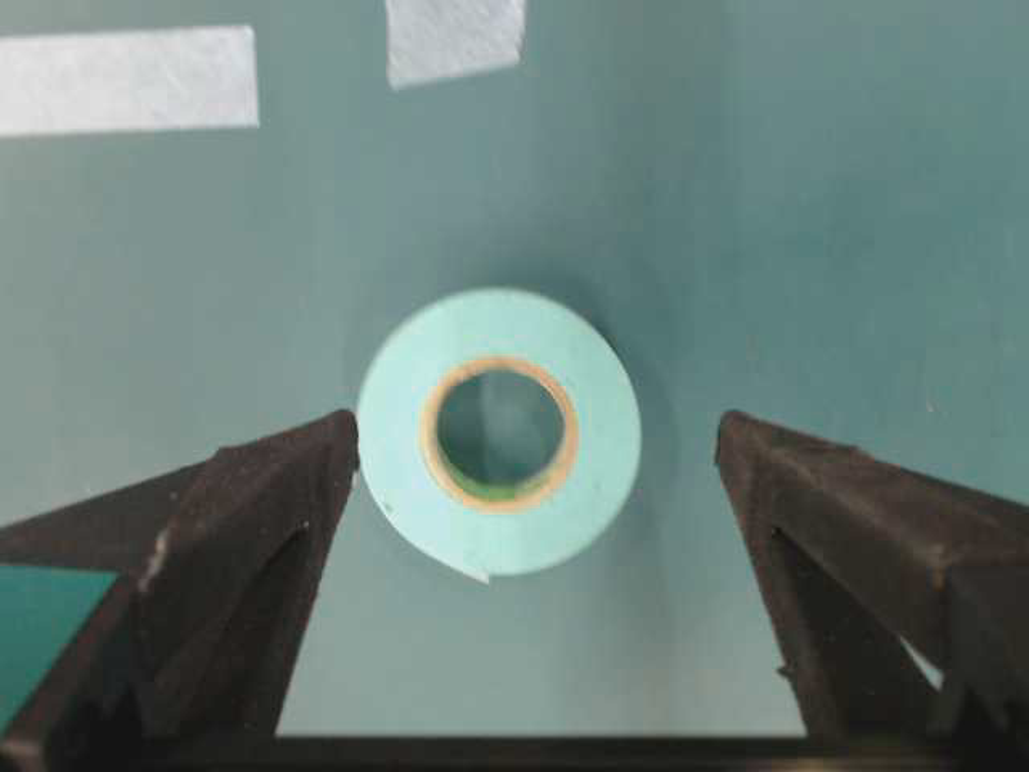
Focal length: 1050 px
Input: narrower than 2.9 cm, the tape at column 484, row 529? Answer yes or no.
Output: no
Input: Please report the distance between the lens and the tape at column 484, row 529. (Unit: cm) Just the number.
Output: 19.8
